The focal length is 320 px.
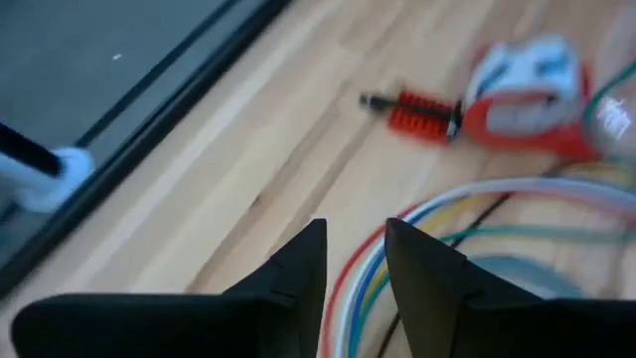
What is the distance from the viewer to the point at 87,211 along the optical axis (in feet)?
1.108

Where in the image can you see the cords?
(477, 189)

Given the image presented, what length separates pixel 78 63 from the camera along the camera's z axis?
1.668 meters

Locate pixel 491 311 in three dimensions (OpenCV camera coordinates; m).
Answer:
(0.026, 0.020, 0.049)

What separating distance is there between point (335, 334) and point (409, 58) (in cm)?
30.5

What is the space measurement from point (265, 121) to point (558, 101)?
272 mm

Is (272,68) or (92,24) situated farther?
(92,24)

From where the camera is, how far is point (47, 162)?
1.240 meters

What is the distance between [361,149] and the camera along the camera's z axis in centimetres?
33.2

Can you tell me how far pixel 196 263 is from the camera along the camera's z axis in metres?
0.305

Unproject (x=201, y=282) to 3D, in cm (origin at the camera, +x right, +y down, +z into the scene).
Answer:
(-11.1, 9.3, 29.7)

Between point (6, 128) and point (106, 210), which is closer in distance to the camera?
point (106, 210)

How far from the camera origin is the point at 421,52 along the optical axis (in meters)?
0.375

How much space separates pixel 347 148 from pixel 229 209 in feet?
0.445

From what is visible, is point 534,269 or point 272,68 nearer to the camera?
point 534,269

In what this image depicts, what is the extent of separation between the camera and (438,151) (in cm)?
31.9

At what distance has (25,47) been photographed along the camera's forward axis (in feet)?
5.862

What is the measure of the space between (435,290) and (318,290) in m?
0.029
